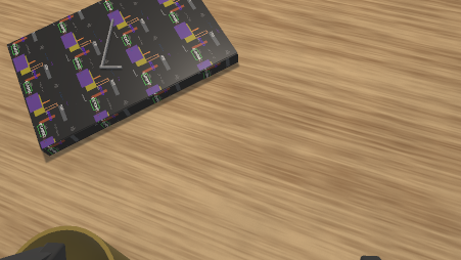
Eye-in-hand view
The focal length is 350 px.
What's the distance from my viewpoint to the hex key seen at x=105, y=50? (Unit: inches) Say it as you would aloud.
Answer:
sixteen inches
Which of the point at x=369, y=161 and the book seen at x=141, y=41 is at the front, depth-wise?
Answer:
the point at x=369, y=161
Could you estimate how far the point at x=325, y=87 is from the camera? (Unit: inches) Say it as you would aloud.
Answer:
sixteen inches
How far into the scene is the point at x=232, y=31, counting from the camera? (Unit: inches) Say it as you would aloud.
Answer:
seventeen inches
camera to the point at x=72, y=103 distance pls
(Unit: inches) Say it as you would aloud.
Answer:
fifteen inches
What's the depth to the point at x=124, y=3? (Unit: inches) Say it as you would aloud.
Answer:
eighteen inches
How much distance separates the camera from the point at x=329, y=97? (Unit: inches) Say it as you would aloud.
Answer:
fifteen inches
